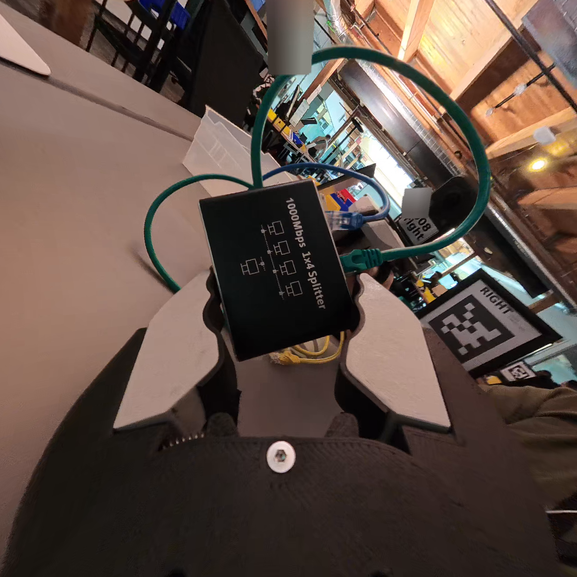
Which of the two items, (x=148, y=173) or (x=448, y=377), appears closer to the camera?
(x=448, y=377)

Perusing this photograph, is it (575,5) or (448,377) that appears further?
(575,5)

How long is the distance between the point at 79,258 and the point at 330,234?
19.3 centimetres

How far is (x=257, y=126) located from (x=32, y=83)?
0.329 m

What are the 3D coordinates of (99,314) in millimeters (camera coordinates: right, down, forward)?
(-134, 19, 171)

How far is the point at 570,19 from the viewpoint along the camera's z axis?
1623 millimetres

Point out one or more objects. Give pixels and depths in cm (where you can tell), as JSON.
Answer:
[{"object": "grey table", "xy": [78, 218], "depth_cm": 20.8}, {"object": "yellow cord", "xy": [317, 361]}, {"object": "black switch", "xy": [274, 265], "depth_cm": 11.9}, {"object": "green cord", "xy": [359, 261]}]

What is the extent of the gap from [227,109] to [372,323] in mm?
1286

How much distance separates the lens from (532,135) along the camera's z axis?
3396 millimetres

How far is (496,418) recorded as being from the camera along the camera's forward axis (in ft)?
0.198

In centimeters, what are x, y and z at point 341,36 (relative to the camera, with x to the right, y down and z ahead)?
(106.5, -508.2, 488.8)

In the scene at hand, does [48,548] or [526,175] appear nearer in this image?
[48,548]

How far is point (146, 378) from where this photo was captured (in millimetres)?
70

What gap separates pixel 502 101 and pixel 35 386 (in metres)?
5.792

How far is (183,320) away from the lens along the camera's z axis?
91mm

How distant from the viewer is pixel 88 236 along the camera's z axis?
0.204m

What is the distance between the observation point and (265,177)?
25.2cm

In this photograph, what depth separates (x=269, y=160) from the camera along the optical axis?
22.51 inches
